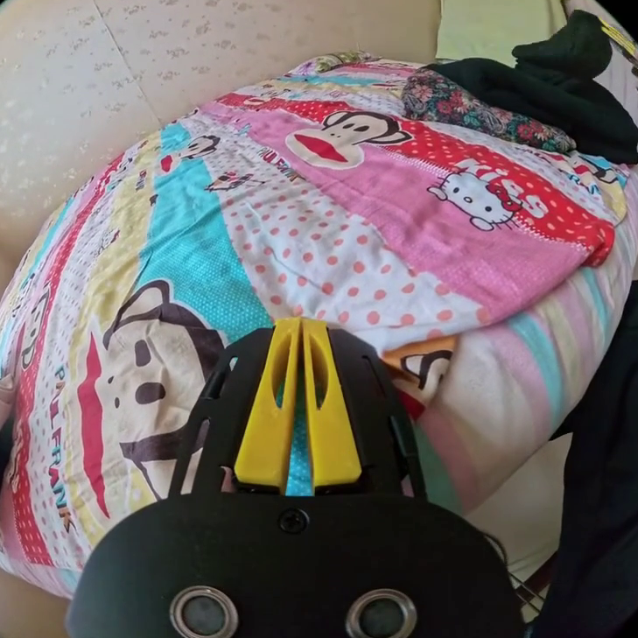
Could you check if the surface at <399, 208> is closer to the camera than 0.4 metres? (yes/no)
Yes.
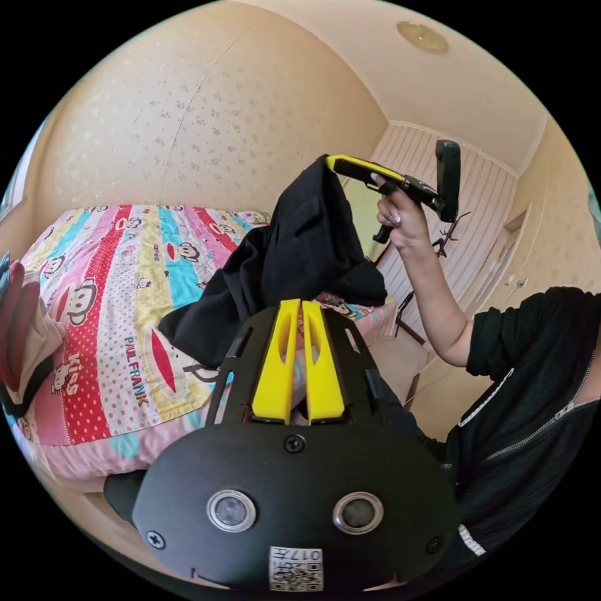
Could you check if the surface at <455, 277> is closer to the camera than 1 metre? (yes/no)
No.
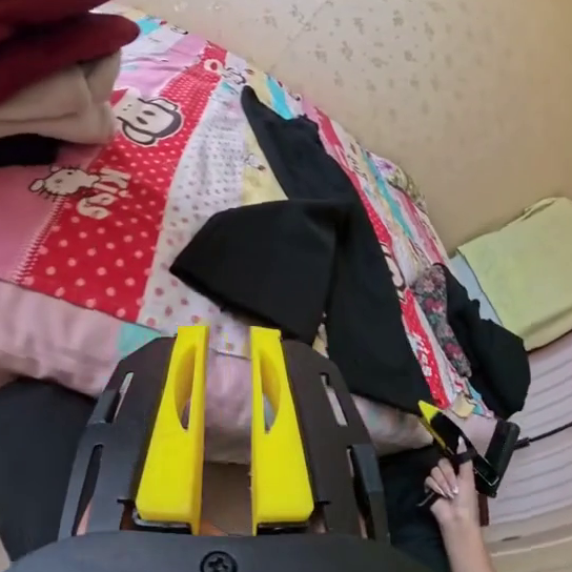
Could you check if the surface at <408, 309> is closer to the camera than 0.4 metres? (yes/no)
No.
